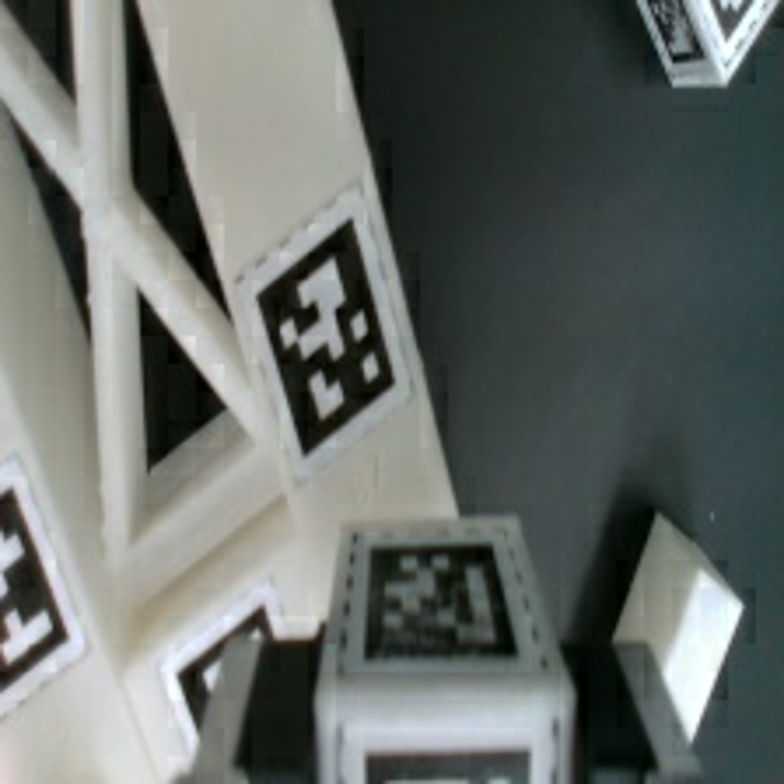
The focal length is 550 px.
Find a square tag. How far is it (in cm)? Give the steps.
Location: (323, 337)
Opposite edges: (252, 355), (391, 318)
Size in pixels = √((391 - 252)² + (355 - 318)²) = 144 px
Actual size ≈ 2.6 cm
Distance from the camera = focal length × actual size / size in pixels = 550 × 2.6 / 144 = 9.9 cm
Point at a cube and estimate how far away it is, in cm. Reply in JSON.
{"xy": [680, 607], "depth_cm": 20.0}
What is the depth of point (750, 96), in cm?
20.1
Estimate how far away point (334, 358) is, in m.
0.104
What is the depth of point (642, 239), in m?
0.207
